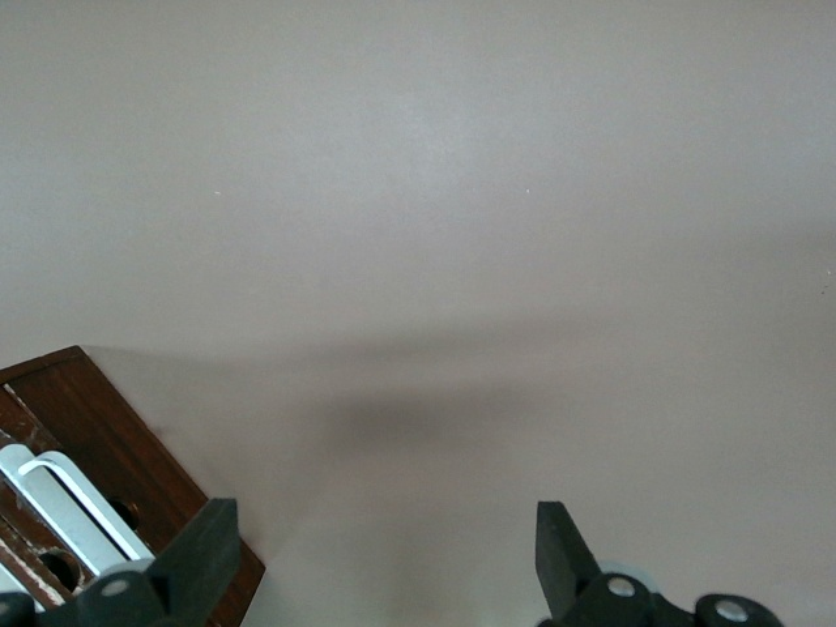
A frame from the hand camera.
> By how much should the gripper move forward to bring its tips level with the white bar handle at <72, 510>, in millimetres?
Roughly 253 millimetres.
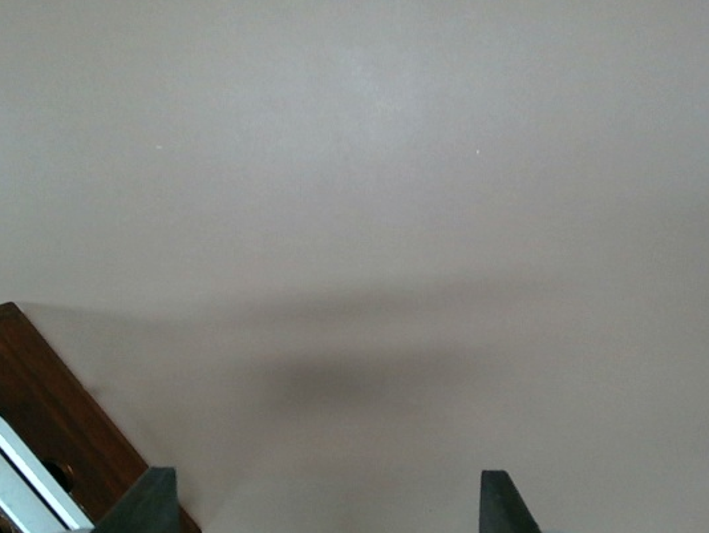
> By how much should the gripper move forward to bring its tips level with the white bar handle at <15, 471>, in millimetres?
Roughly 255 millimetres.
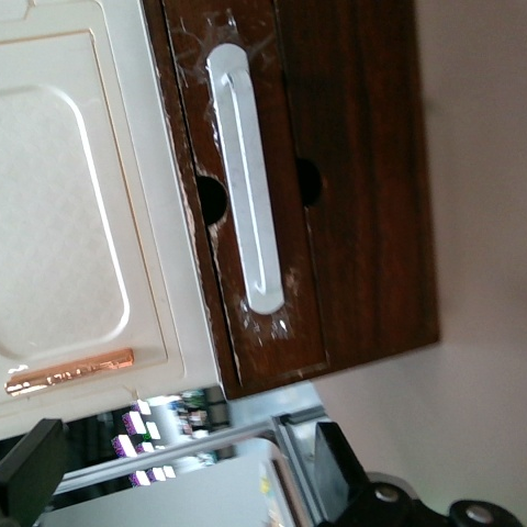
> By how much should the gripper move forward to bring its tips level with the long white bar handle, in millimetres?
Roughly 177 millimetres.
